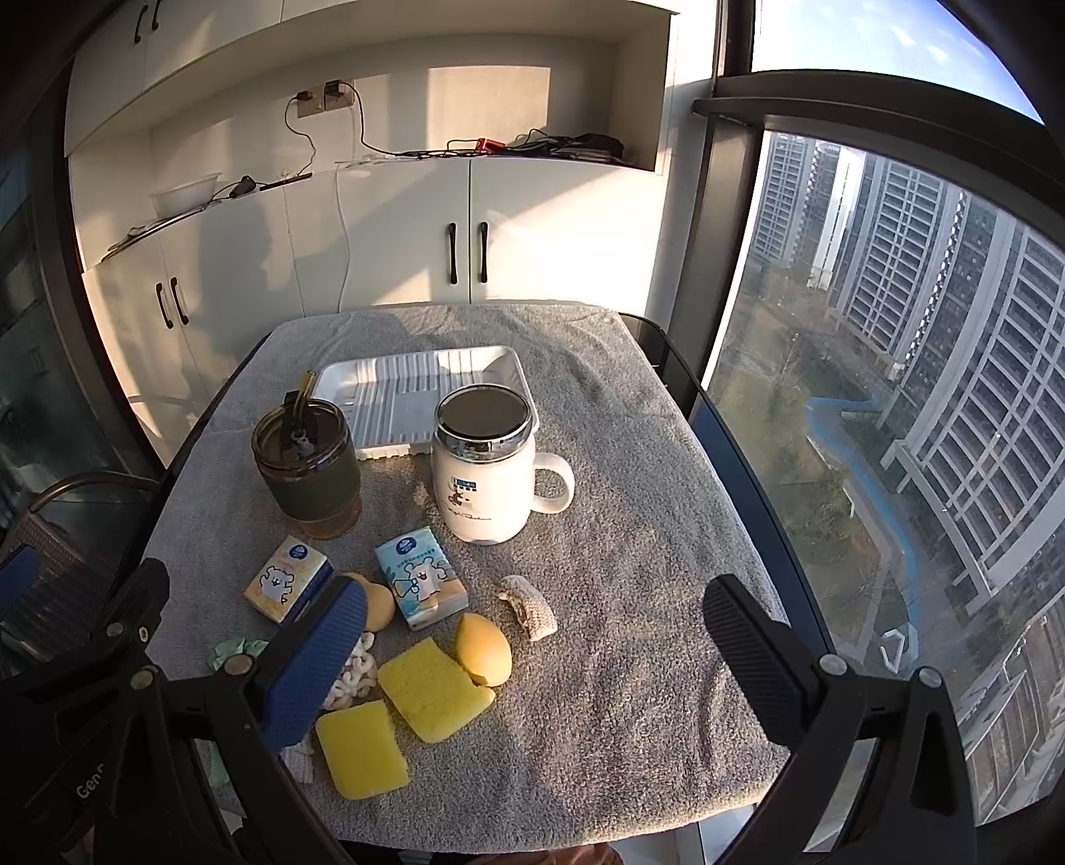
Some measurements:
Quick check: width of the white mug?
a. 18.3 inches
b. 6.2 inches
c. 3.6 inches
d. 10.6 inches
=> c
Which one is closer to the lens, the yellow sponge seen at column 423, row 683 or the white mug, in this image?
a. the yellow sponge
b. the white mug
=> a
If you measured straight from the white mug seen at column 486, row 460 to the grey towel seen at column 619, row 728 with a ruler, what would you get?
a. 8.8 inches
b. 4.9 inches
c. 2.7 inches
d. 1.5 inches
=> a
